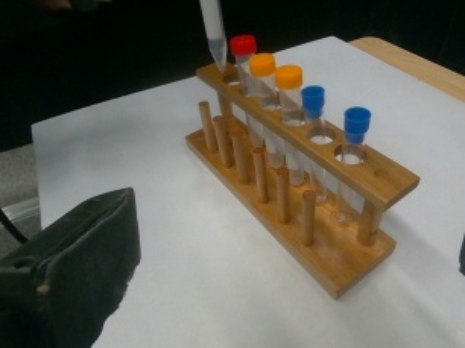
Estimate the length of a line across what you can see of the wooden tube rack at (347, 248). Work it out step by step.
True size ≈ 24.9 cm
Edges: (209, 65), (390, 252)
Apparent size = √((390 - 209)² + (252 - 65)²) = 260 px
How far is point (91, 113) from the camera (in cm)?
45.5
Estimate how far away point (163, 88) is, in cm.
49.4
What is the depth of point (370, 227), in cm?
24.5
